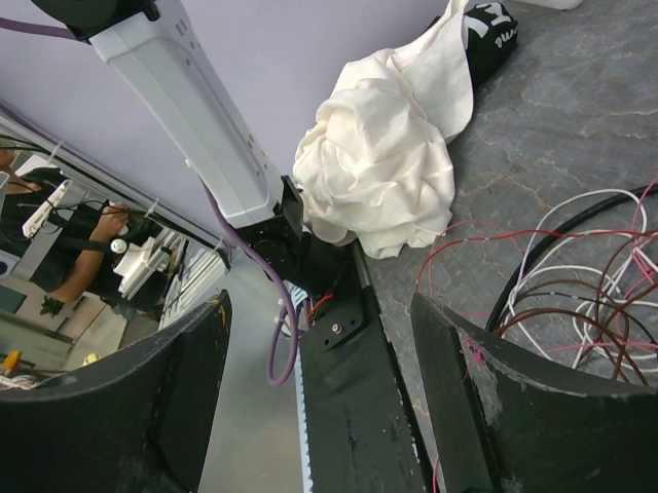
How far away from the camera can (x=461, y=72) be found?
1.499 ft

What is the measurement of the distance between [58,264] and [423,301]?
1.440 meters

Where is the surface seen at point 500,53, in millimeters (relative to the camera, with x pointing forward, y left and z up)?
(455, -198, 222)

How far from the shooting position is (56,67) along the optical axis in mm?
600

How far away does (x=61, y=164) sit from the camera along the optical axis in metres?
0.661

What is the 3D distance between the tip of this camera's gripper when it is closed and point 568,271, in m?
0.223

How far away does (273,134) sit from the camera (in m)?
0.704

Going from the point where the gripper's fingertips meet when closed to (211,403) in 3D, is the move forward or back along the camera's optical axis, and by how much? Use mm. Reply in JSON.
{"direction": "back", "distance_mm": 27}

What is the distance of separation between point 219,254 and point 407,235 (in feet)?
1.631

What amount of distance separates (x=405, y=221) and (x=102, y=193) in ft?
1.866

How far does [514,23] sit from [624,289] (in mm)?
335

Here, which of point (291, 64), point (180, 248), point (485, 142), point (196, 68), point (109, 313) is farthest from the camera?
point (109, 313)

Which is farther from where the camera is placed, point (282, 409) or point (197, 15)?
point (197, 15)

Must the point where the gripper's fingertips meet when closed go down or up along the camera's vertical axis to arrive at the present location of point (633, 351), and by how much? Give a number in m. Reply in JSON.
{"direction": "down", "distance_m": 0.040}

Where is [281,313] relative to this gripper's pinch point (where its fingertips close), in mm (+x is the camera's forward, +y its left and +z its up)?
(401, 61, -70)

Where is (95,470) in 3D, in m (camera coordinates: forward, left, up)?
(0.062, 0.036, -0.035)

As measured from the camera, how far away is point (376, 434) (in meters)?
0.340

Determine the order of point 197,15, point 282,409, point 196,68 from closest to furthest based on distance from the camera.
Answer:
point 196,68
point 282,409
point 197,15

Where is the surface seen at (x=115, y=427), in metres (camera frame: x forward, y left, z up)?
(0.067, 0.035, -0.030)

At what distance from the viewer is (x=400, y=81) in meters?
0.495

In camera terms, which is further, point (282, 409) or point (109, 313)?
point (109, 313)

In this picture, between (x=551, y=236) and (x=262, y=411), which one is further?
(x=262, y=411)

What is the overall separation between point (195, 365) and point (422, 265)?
0.324 metres

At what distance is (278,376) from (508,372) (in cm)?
44.3

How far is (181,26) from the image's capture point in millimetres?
298

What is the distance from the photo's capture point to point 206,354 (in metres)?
0.117

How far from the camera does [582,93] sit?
1.178 ft
